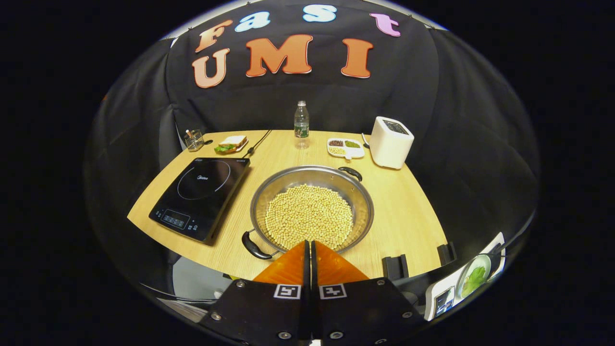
1. Would pixel (x=420, y=168) be farther from the viewpoint than pixel (x=188, y=216)?
yes
2. Figure out whether pixel (x=292, y=135) or pixel (x=238, y=211) is nearer the camera.
pixel (x=238, y=211)
3. Distance from camera to the bean-filled pot at (x=312, y=209) minus distance to pixel (x=275, y=288): what is it, in cm? No need to be exact.
31 centimeters
4. Along the viewing direction, how far away is pixel (x=259, y=82), in cm? No need to be exact.
65 centimeters
5. Is pixel (x=412, y=92) nearer than 40 centimeters to the camera or not?
no
6. Next, the distance between pixel (x=275, y=288) and the bean-filled pot at (x=312, y=209). Answer in cm. No need to be exact.
31 centimeters
